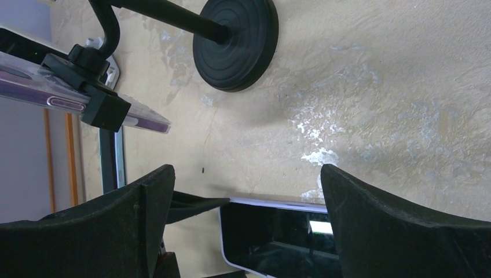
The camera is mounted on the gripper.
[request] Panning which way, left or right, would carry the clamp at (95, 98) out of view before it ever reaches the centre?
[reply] right
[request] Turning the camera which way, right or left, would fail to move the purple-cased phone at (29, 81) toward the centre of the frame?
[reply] right
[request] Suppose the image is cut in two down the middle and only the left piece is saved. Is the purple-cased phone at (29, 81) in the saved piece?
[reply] yes
